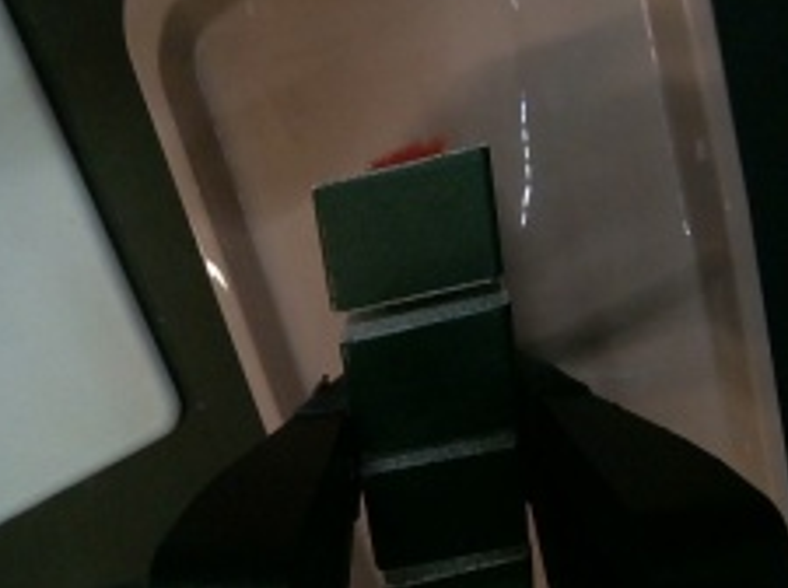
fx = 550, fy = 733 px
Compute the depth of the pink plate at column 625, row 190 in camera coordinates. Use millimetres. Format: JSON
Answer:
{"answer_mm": 167}
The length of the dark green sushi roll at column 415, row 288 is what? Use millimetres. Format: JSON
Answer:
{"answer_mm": 35}
